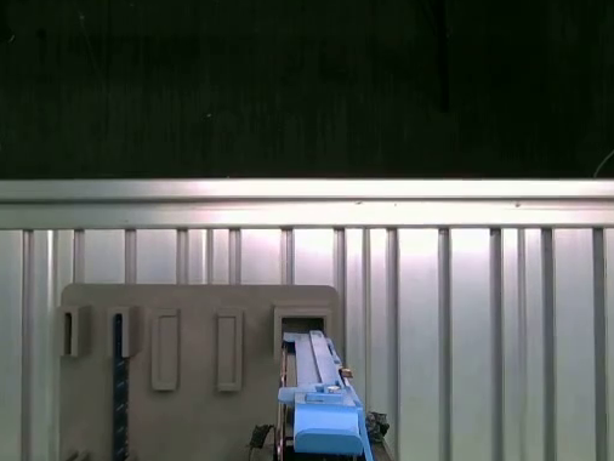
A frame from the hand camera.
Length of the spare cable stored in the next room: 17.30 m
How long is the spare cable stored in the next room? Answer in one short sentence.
The spare cable is 17.30 m long.
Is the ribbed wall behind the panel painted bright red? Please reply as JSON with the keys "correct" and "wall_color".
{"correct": false, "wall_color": "silvery grey"}
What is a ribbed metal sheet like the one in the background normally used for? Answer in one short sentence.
It is normally used for walls, fencing or cladding.
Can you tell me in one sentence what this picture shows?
A light blue mechanical device sits in front of a grey panel with raised rectangular slots, with a ribbed metallic wall behind it and a dark area above.
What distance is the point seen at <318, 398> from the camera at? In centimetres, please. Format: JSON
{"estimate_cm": 15}
